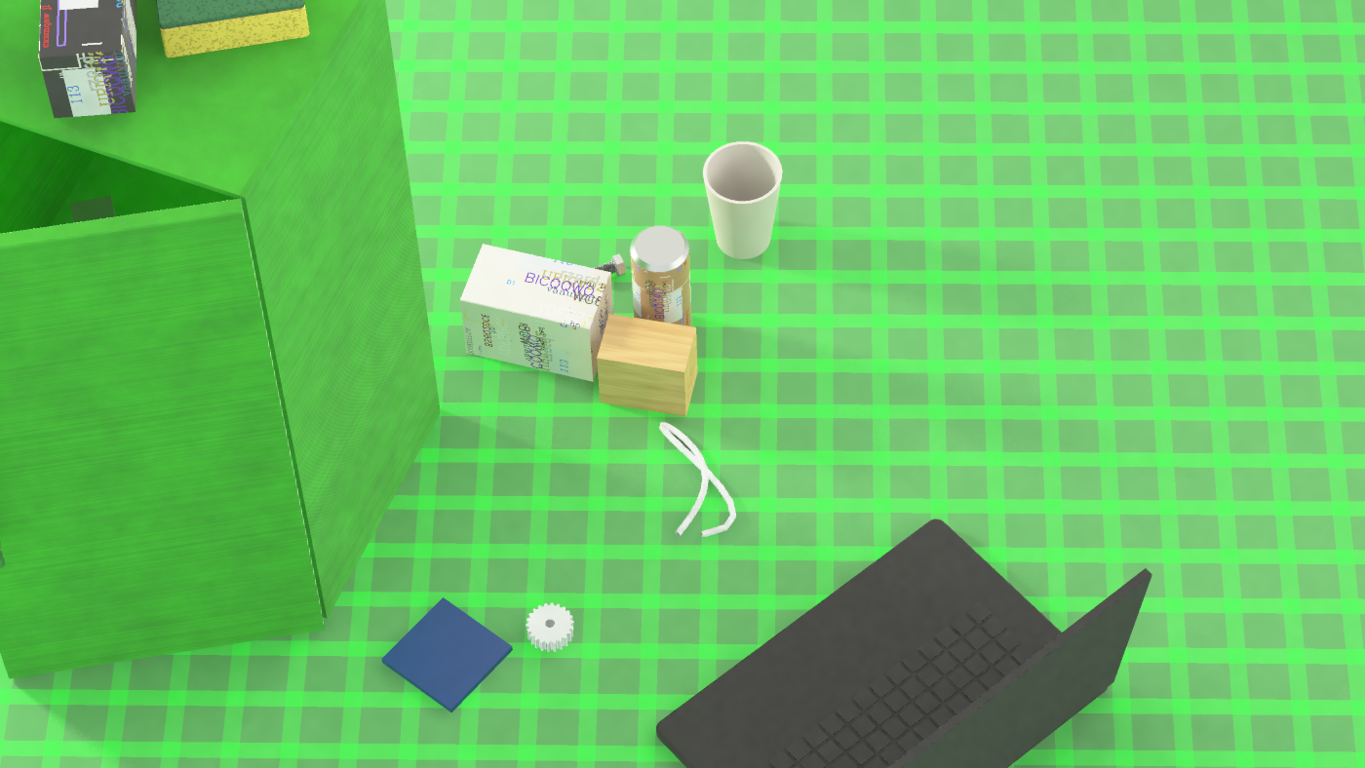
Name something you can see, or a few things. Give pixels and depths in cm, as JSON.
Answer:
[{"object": "box", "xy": [536, 312], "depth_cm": 327.7}, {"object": "block", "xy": [647, 364], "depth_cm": 325.7}]

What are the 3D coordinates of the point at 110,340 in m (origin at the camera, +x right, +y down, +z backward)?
(-0.441, -0.033, -2.794)

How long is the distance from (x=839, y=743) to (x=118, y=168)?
0.789 metres

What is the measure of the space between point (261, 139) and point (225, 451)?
1.050 ft

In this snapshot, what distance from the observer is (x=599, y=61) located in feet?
11.661

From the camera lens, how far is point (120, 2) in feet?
8.923

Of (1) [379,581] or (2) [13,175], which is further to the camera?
(1) [379,581]

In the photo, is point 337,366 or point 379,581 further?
point 379,581

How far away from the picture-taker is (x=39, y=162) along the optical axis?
3010 mm

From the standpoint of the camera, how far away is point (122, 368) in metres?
2.826

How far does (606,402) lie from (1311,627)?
666 millimetres

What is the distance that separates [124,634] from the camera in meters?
3.136

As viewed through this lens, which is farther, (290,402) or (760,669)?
(760,669)

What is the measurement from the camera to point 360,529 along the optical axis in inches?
126.14

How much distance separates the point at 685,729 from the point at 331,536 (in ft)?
1.145

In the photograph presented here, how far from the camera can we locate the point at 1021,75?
11.591ft

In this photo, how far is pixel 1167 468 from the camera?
10.715 feet

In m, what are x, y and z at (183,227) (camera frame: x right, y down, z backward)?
(-0.371, -0.116, -2.697)
